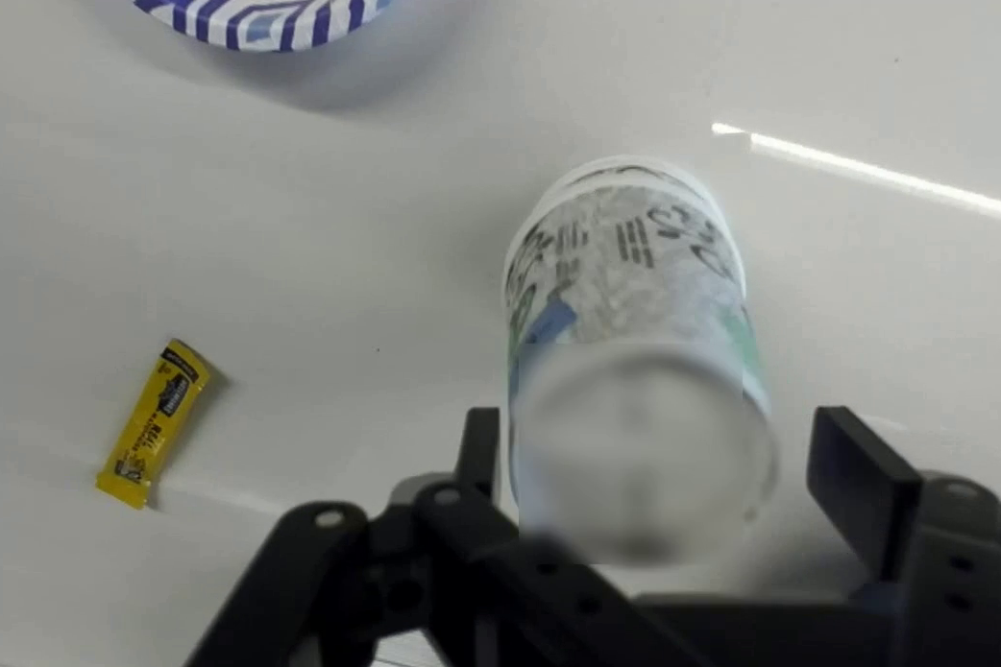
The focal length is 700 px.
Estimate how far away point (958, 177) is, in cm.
27.5
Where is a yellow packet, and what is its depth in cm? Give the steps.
Location: (156, 421)
Edge pixels: (133, 412), (180, 437)
Apparent size = √((180 - 133)² + (437 - 412)²) = 53 px
Real size ≈ 2.7 cm
Depth = focal length · real size / apparent size = 700 · 2.7 / 53 = 35.7 cm
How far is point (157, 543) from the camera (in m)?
0.406
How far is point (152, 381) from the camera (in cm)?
35.2
